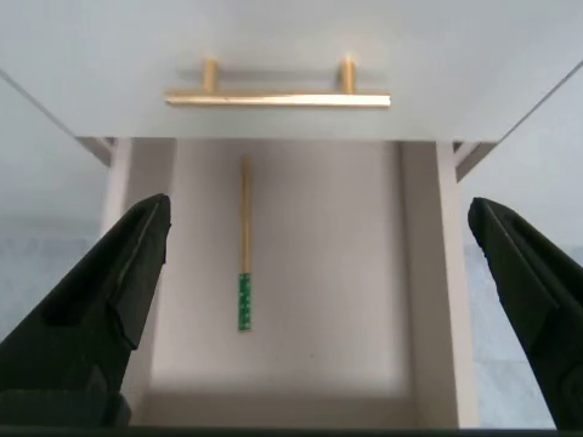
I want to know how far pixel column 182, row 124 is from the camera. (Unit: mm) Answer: 303
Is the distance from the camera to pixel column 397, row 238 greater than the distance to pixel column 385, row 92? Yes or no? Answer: yes
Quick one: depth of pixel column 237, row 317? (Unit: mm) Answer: 518
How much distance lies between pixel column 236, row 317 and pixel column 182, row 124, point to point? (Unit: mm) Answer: 294
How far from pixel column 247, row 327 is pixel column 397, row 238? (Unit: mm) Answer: 226
